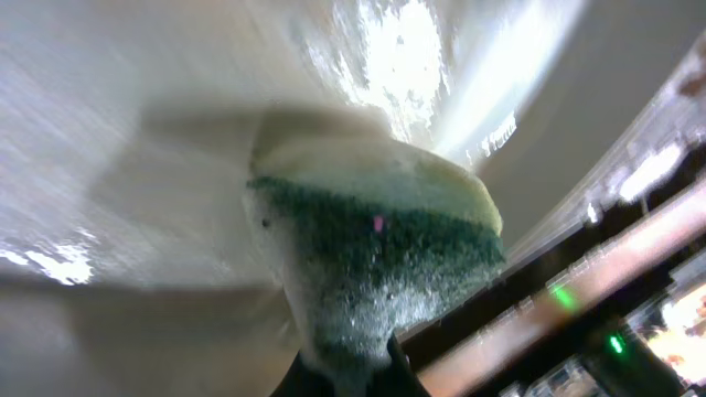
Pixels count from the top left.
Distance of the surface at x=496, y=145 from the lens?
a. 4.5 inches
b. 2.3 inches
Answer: a. 4.5 inches
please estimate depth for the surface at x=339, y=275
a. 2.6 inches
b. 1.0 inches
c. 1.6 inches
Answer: a. 2.6 inches
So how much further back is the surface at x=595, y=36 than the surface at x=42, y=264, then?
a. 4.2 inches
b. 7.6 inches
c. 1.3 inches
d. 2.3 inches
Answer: c. 1.3 inches
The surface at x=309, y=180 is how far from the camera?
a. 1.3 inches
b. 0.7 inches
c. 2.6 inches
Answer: c. 2.6 inches
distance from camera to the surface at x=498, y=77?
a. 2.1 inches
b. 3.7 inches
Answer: b. 3.7 inches
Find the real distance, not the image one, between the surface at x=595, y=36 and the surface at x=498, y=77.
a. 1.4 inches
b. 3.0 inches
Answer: a. 1.4 inches
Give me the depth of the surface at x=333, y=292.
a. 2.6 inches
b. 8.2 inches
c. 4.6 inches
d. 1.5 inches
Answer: a. 2.6 inches
